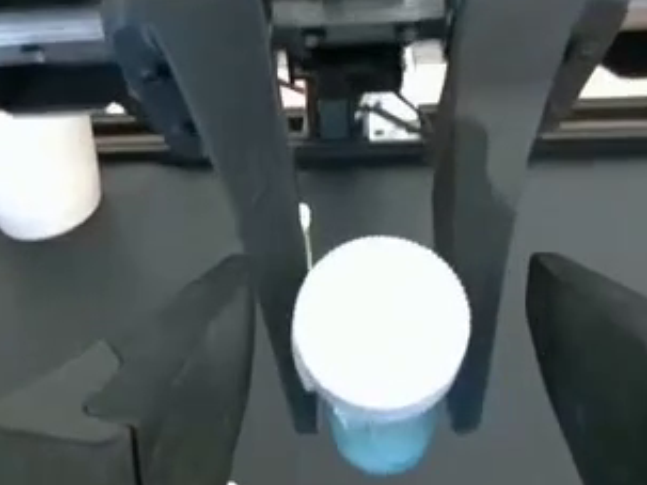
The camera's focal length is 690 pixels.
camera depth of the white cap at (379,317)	0.11 metres
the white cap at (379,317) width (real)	0.03 metres
